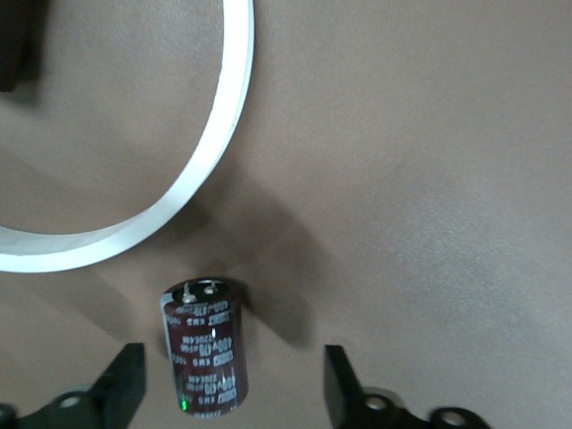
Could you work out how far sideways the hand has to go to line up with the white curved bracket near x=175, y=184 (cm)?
left 1.7cm
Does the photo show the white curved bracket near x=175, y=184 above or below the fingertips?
above
